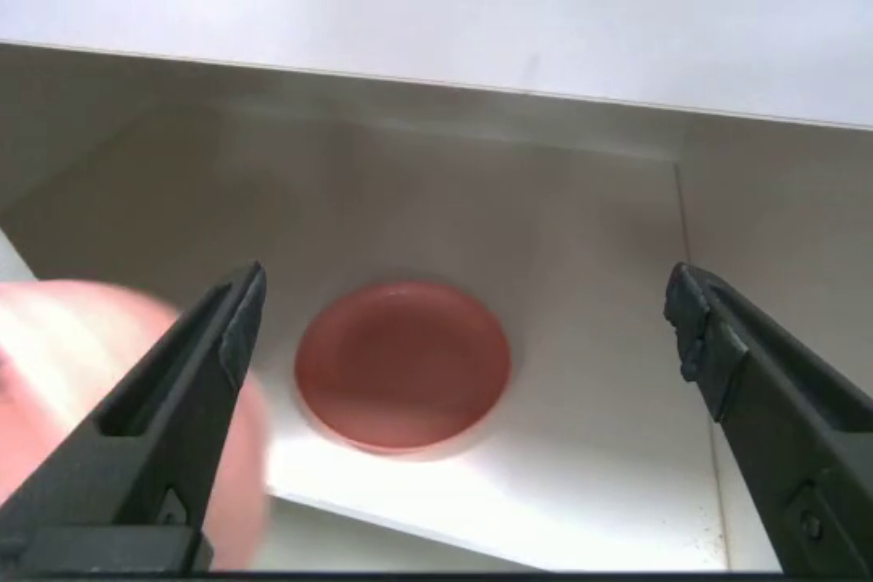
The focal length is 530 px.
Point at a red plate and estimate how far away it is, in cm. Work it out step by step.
Pixel: (401, 364)
Opposite edges: (295, 368), (511, 368)
Size in the image = 511 - 295 = 216 px
True size ≈ 16.0 cm
Depth = focal length × true size / size in the image = 530 × 16.0 / 216 = 39.3 cm
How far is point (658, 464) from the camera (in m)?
0.347
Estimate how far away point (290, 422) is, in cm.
37.9
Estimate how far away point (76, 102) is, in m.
0.611
